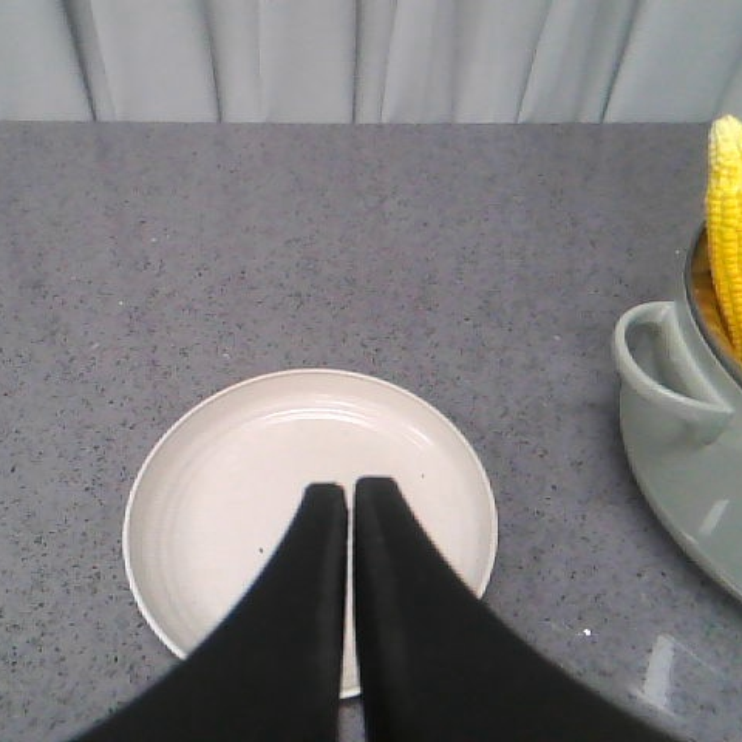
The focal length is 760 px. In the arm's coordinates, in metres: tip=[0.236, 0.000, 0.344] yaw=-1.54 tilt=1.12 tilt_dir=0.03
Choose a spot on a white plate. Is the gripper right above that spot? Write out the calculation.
White plate: at (228, 466)
Going straight down, the gripper lands at: (343, 671)
Offset right in the image ≈ -0.062 m
Offset up in the image ≈ 0.185 m
Image right, in the arm's axes = (cos(yaw), sin(yaw)) = (cos(-1.54), sin(-1.54)) = (0.031, -1.000)
Image up, in the arm's axes = (-sin(yaw), cos(yaw)) = (1.000, 0.031)
Move = offset right * image right + offset up * image up = -0.062 * (0.031, -1.000) + 0.185 * (1.000, 0.031) = (0.183, 0.068) m
New position = tip + move = (0.236, 0.000) + (0.183, 0.068) = (0.419, 0.068) m
Length of the move = sqrt(0.183^2 + 0.068^2) = 0.195 m
Lined up (within 0.02 m)? 0.195 >= 0.02, so no
